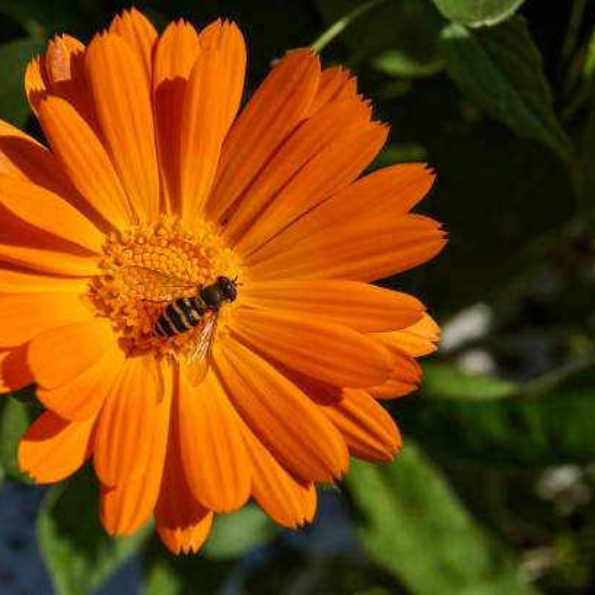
In reality, the orange petal seen at column 349, row 250 is 0.007 m wide.
As far as I can tell, the orange petal seen at column 349, row 250 is 0.145 m from the camera.
The longest measurement of the fly wing seen at column 156, row 285 is around 0.010 m.
The estimate for the length of the orange petal seen at column 349, row 250 is 0.023 m.
